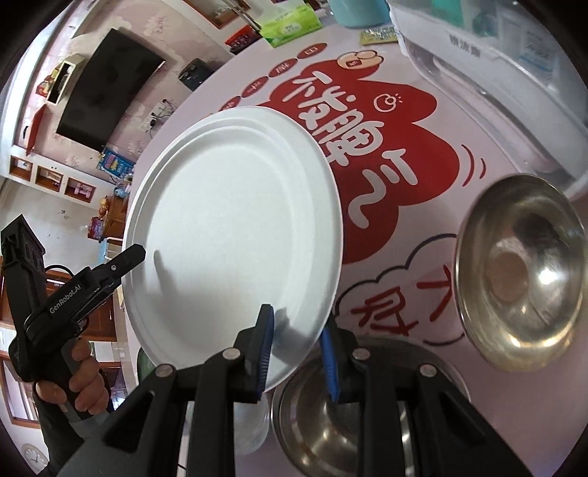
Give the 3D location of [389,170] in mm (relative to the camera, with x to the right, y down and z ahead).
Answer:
(91, -80, 194)

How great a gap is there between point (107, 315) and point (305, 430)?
357.9 centimetres

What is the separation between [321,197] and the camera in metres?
0.105

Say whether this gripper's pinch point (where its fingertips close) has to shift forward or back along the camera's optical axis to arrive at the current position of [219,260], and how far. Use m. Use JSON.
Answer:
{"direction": "forward", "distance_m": 0.025}

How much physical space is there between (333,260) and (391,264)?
0.334 ft

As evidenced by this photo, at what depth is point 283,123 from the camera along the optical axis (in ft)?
0.394

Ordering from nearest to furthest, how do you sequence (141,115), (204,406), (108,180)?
(204,406), (141,115), (108,180)

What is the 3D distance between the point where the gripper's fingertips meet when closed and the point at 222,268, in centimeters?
6.3

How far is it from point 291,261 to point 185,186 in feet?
0.403

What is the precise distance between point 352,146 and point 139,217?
0.238m

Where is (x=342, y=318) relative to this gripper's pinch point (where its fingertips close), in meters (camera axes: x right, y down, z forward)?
(0.041, 0.022, 0.061)

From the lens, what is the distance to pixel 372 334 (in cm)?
17.4

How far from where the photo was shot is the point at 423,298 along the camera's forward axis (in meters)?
0.159

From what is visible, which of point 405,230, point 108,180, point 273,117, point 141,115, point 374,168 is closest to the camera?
point 273,117

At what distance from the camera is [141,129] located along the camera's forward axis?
4.860 feet

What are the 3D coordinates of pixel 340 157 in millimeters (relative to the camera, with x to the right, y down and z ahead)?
(48, -102, 224)

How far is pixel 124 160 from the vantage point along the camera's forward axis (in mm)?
1621

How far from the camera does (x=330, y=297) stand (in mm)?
100

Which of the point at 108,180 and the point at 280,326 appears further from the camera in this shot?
the point at 108,180

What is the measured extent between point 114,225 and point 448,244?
2566 mm

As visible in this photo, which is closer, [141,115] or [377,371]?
[377,371]

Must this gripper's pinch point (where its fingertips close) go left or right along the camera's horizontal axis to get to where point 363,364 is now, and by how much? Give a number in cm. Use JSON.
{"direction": "right", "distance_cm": 2.3}

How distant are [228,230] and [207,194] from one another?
39mm

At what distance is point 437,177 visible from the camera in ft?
0.554

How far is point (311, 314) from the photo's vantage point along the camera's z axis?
10.0 centimetres

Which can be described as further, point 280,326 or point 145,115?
point 145,115

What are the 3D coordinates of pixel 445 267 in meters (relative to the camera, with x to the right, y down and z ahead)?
(0.123, 0.012, 0.155)
